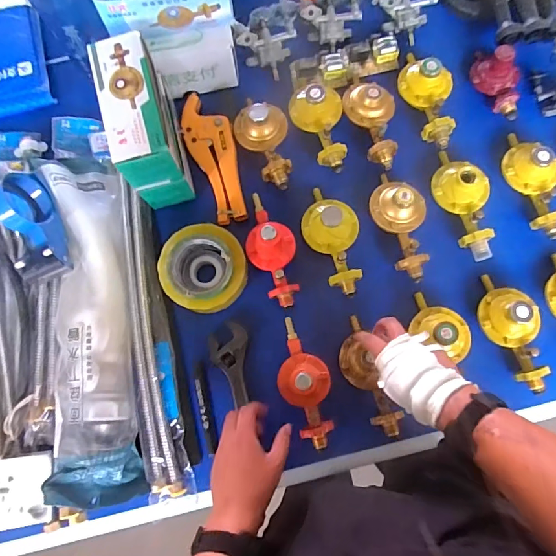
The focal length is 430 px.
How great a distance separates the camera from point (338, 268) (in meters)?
0.629

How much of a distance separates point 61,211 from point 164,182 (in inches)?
6.14

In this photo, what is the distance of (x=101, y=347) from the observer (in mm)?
587

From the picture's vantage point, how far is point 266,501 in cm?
47.1

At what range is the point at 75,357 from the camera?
1.859 feet

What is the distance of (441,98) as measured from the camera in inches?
26.13

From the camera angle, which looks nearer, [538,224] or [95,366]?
[95,366]

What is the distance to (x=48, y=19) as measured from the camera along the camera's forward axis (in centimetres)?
70.4

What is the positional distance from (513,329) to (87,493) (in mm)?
616

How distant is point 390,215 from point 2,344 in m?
0.595

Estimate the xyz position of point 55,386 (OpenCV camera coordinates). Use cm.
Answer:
(-30.1, 14.7, 57.8)

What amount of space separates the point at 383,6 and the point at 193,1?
0.319 m

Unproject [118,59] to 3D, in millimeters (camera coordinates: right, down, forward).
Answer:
(-211, -289, 571)

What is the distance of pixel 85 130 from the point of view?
72.1cm

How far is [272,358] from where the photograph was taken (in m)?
0.629

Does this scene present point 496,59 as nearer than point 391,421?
No

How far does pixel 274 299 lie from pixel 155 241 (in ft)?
0.715

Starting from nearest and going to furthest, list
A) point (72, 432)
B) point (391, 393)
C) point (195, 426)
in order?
point (391, 393)
point (72, 432)
point (195, 426)

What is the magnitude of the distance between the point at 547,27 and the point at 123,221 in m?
0.735

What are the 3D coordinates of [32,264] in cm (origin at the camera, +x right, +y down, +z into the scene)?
(-36.0, -2.0, 62.8)

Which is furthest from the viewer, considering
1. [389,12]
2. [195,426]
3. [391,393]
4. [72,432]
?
[389,12]

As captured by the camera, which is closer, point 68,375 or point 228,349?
point 68,375

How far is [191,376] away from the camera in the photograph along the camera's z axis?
630 mm
